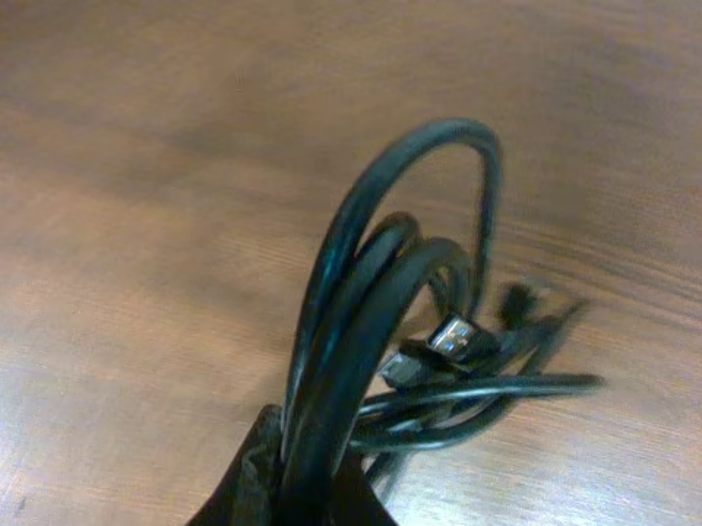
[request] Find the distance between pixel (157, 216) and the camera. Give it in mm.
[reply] Around 257 millimeters.
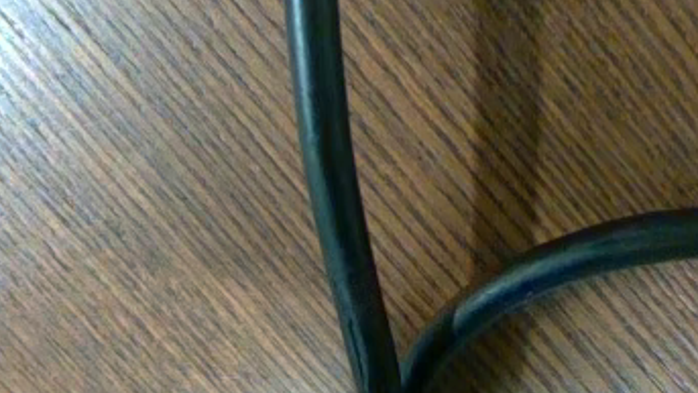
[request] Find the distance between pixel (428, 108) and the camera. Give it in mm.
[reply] Around 87 millimeters.
